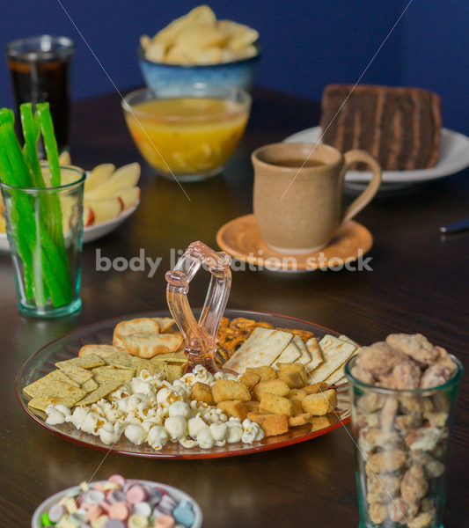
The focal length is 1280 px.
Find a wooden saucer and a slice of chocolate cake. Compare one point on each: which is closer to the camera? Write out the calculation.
Wooden saucer: pixel (274, 260), depth ~ 123.1 cm
Slice of chocolate cake: pixel (384, 123), depth ~ 143.0 cm
Compare the depths: 123.1 < 143.0
Closer: wooden saucer
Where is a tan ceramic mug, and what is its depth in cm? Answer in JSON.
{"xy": [305, 194], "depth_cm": 123.5}
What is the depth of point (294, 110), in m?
1.738
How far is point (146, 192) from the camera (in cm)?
144.5
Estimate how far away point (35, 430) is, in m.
0.988
